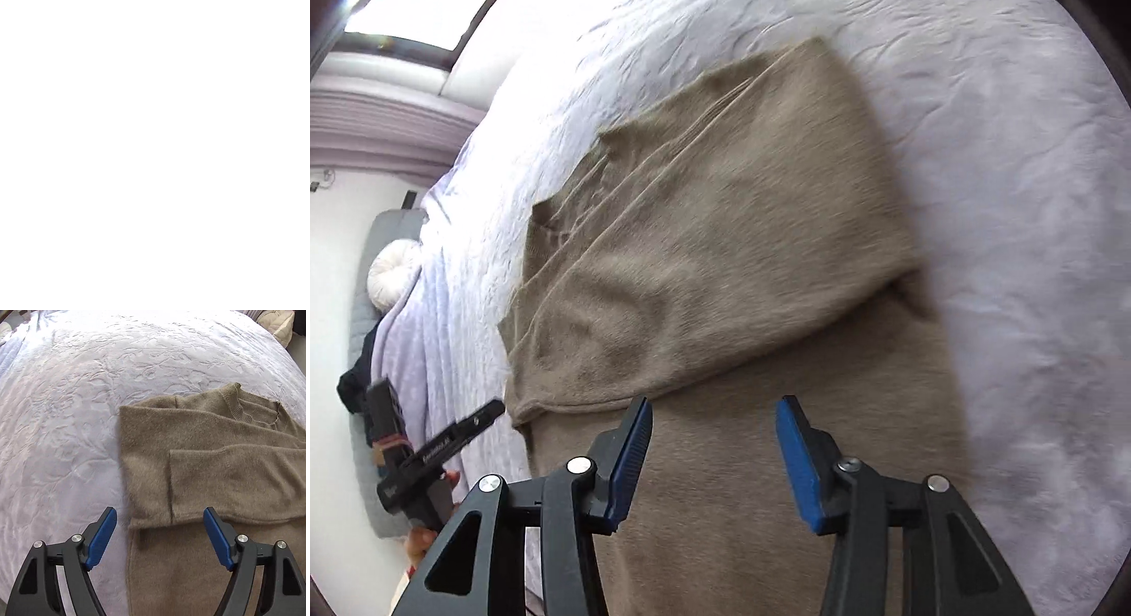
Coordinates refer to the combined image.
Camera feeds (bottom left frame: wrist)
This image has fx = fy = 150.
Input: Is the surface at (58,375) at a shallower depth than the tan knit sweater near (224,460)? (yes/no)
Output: No
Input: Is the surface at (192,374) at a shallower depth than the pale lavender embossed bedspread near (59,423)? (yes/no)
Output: No
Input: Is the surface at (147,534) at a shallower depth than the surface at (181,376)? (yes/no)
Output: Yes
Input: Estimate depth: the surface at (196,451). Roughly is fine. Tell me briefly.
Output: Depth: 17 cm.
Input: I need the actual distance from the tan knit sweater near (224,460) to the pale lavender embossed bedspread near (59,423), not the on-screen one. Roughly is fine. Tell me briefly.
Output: ~24 cm
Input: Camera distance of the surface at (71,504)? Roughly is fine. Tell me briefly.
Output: Estimated at 17 cm.
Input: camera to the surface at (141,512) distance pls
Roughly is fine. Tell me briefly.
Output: Approximately 15 cm.
